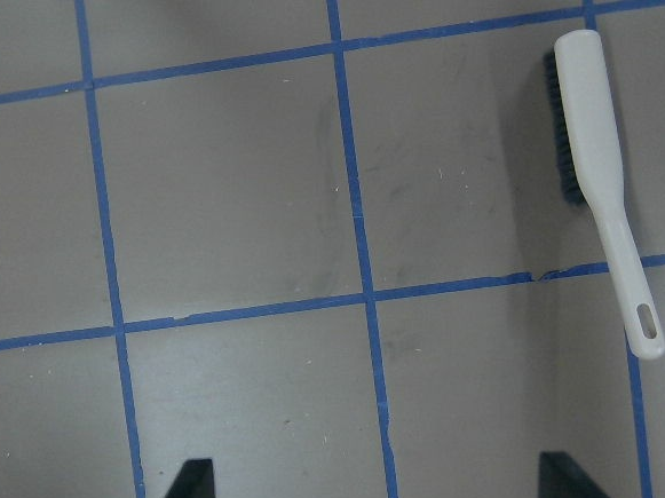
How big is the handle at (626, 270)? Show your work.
Actual span ≈ 12.4 cm
Edges: (609, 209), (652, 359)
Apparent span = √((652 - 609)² + (359 - 209)²) = 156 px
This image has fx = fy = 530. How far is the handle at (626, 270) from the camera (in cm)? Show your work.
Depth = focal length · actual span / apparent span = 530 · 12.4 / 156 = 42.1 cm
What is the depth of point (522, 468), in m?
0.504
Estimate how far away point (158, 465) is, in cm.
51.8
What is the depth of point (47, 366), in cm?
52.0
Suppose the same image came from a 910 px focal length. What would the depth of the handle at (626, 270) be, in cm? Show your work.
Depth = focal length · actual span / apparent span = 910 · 12.4 / 156 = 72.3 cm
